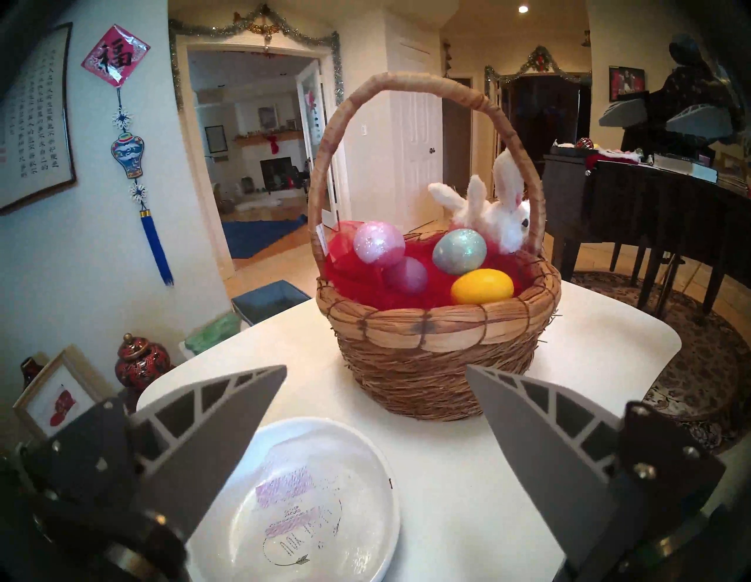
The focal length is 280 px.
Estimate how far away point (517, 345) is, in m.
0.215
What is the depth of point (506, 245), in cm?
29.7
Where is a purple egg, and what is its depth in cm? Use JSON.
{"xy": [406, 276], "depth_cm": 25.9}
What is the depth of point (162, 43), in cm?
86.3
